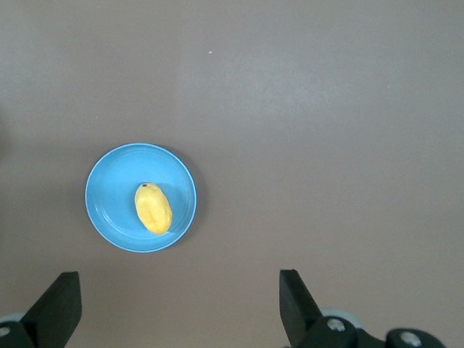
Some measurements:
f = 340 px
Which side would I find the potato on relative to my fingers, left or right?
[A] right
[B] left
B

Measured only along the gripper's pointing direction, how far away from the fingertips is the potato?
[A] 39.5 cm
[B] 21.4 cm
A

